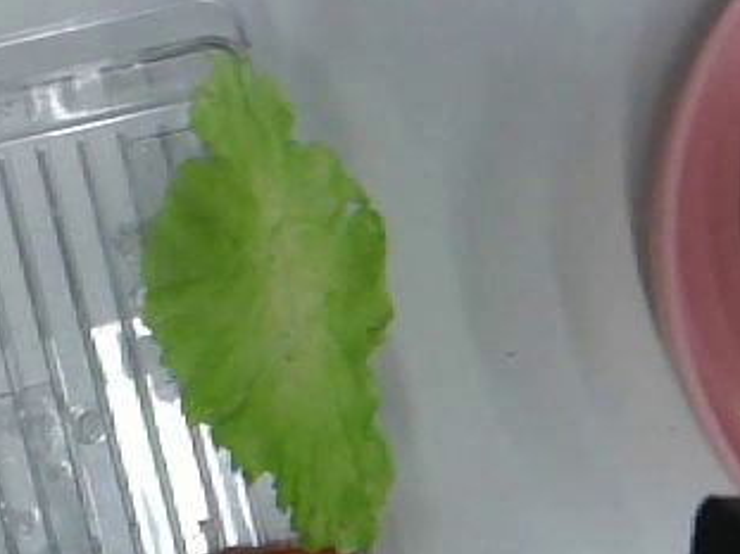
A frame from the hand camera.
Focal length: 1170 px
Relative to the camera, the spot at column 508, row 167 sits at a depth of 32.3 centimeters.
From the viewpoint of this photo, the spot at column 541, row 350 is 32.4 centimeters away.
In camera coordinates, the spot at column 179, row 493 has a depth of 31.9 centimeters.
